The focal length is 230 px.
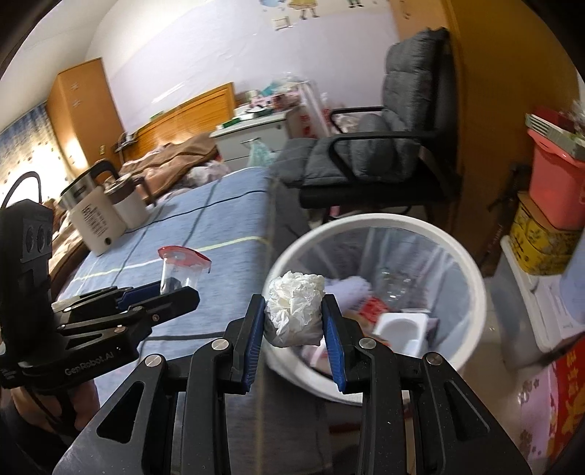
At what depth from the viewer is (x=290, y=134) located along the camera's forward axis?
0.923 m

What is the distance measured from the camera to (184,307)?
0.142 metres

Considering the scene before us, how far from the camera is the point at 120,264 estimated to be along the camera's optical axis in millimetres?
377

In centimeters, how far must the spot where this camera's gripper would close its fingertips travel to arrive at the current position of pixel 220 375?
6.9

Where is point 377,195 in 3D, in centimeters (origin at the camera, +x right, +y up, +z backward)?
(22.6, 13.2, -55.2)

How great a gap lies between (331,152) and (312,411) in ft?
1.634

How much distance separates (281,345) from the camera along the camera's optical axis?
0.107m

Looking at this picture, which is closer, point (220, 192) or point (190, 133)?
point (220, 192)

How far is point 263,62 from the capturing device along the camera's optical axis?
103.6cm

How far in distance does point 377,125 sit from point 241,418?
719mm

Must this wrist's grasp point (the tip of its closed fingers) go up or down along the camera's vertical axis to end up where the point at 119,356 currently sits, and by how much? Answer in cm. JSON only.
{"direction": "down", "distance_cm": 1.8}

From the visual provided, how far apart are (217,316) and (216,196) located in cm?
32.5

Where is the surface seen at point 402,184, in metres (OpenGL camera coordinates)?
(0.299, 0.166, -0.540)

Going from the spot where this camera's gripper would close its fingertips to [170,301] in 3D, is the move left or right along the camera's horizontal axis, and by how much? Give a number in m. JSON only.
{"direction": "left", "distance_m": 0.083}

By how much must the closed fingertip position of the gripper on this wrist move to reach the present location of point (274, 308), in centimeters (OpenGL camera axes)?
(-1.0, 0.5, 1.9)

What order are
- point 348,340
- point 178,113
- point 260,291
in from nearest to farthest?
point 348,340, point 260,291, point 178,113

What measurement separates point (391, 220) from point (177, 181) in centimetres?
91.5

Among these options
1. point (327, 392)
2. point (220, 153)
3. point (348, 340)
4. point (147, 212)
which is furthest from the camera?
point (220, 153)

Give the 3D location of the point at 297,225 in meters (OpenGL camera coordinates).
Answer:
(0.015, 0.048, -0.538)

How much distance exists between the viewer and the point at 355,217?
302 mm

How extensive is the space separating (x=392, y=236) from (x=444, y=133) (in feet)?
1.308

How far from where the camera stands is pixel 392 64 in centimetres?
45.7

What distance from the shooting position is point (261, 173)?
1.707 ft

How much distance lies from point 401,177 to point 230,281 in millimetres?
502

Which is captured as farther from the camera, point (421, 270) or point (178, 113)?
point (178, 113)

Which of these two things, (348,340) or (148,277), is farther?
(148,277)

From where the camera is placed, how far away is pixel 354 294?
0.771ft
